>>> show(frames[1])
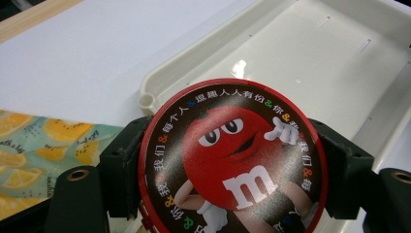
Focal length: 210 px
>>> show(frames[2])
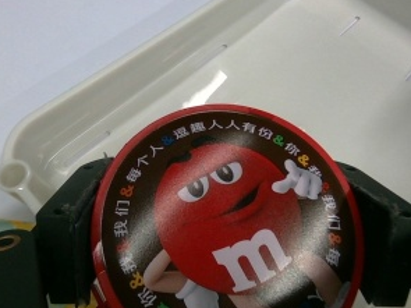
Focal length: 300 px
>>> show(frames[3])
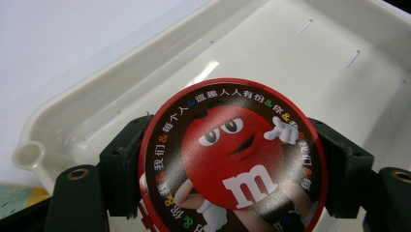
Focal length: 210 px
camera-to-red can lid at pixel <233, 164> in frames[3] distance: 7.1 cm
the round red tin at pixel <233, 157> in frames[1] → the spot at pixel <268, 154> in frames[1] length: 1.2 cm
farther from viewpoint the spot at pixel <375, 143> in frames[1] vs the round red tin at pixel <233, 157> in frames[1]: the spot at pixel <375, 143> in frames[1]
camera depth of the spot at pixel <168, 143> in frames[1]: 7.2 cm
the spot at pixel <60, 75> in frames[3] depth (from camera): 18.7 cm
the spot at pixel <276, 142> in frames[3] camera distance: 7.4 cm
